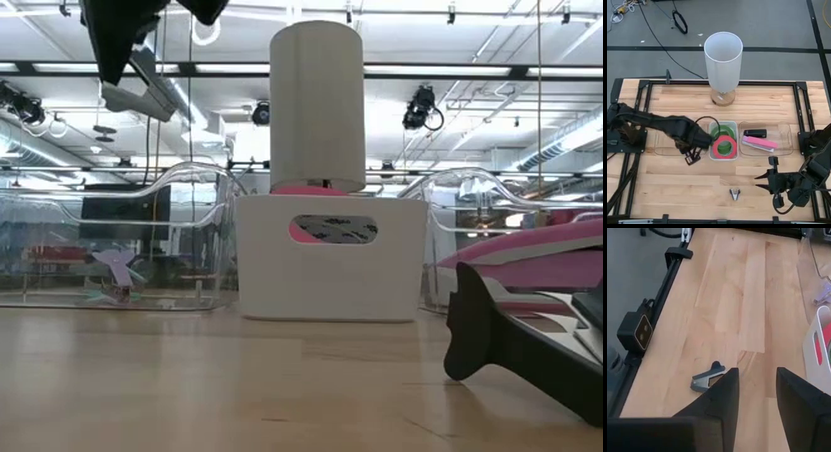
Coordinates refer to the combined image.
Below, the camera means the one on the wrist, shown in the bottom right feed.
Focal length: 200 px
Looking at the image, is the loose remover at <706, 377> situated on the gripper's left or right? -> left
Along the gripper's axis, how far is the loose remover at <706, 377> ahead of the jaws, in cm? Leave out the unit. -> 16.3
